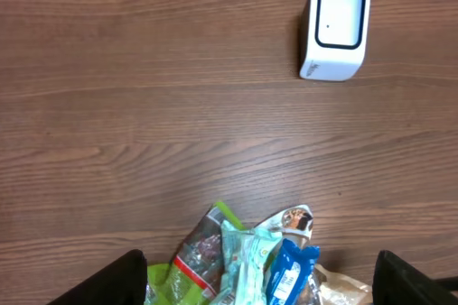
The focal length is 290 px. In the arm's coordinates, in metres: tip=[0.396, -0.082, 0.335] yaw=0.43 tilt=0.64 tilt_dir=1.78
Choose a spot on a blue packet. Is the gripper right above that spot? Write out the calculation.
Blue packet: pixel (290, 270)
Where the gripper would land: (218, 226)
Gap right in the image ≈ 0.084 m
Gap up in the image ≈ -0.049 m
Image right, in the arm's axes = (cos(yaw), sin(yaw)) = (cos(0.43), sin(0.43)) = (0.909, 0.417)
Image up, in the arm's axes = (-sin(yaw), cos(yaw)) = (-0.417, 0.909)
Move = gap right × image right + gap up × image up = 0.084 × (0.909, 0.417) + (-0.049) × (-0.417, 0.909) = (0.097, -0.010) m
Goal = tip + move = (0.396, -0.082) + (0.097, -0.010) = (0.493, -0.092) m
Length of the move = √(0.097² + (-0.010)²) = 0.098 m
Lined up (within 0.02 m)? 0.098 ≥ 0.02, so no
